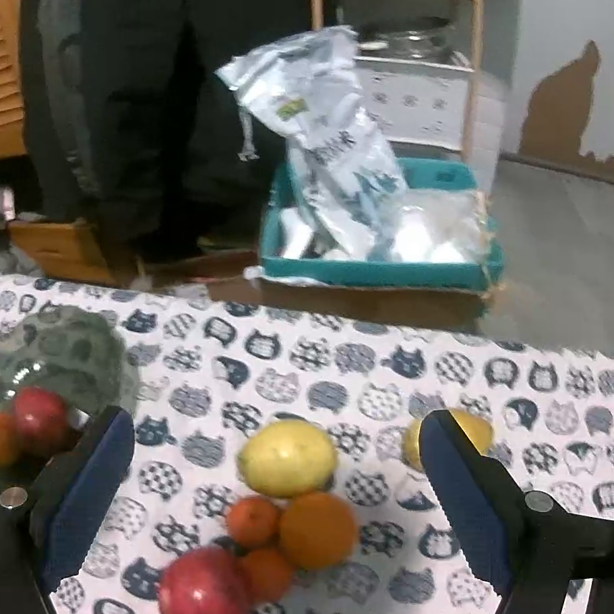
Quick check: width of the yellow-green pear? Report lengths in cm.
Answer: 8.0
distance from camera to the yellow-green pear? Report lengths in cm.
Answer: 30.5
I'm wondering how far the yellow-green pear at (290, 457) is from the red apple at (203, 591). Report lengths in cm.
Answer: 12.2
